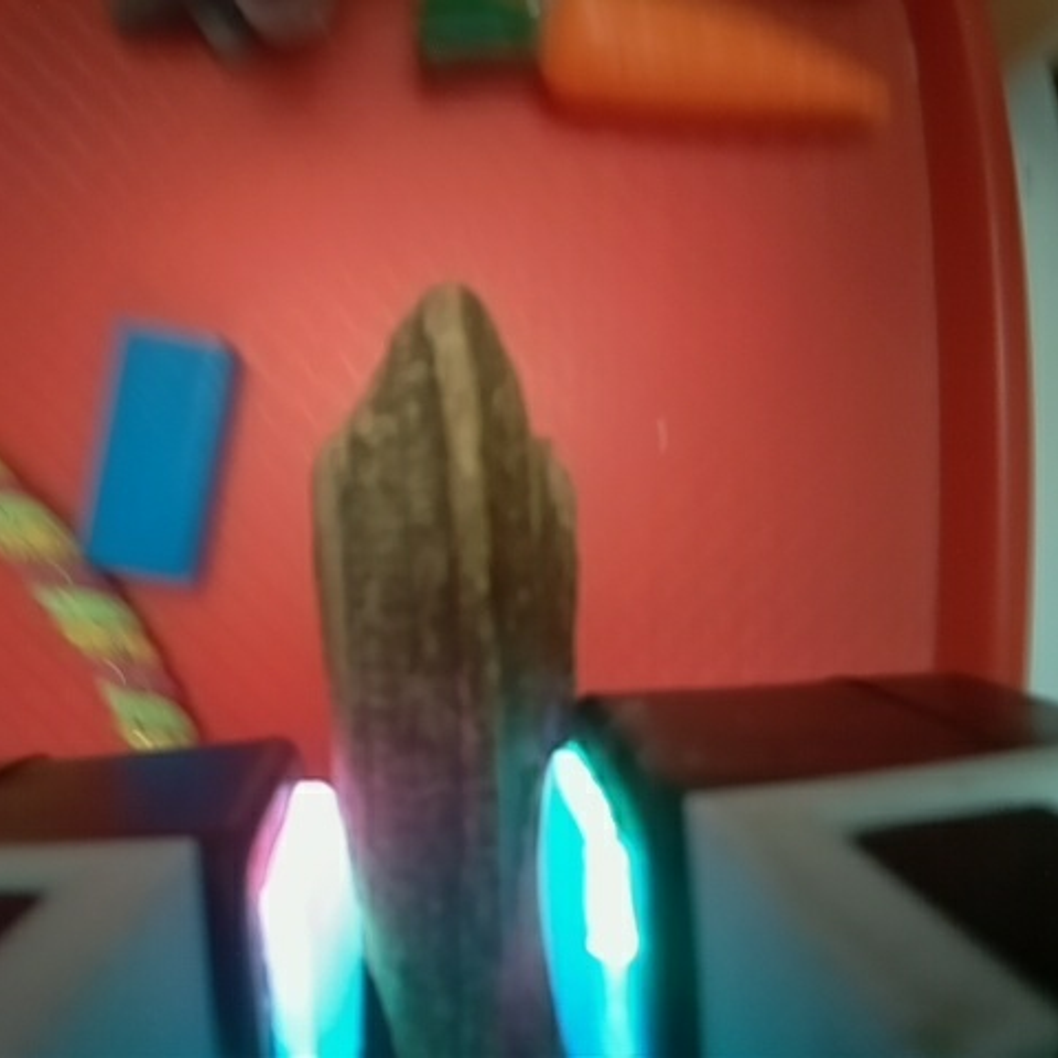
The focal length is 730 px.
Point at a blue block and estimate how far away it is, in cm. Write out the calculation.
Location: (175, 391)
Edge pixels: (139, 574), (182, 335)
Apparent size = sqrt((182 - 139)**2 + (574 - 335)**2) = 243 px
Real size ~ 6.2 cm
Depth = focal length * real size / apparent size = 730 * 6.2 / 243 = 18.6 cm
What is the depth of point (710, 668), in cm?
20.1
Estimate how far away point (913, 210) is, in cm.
20.0
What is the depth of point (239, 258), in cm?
19.5
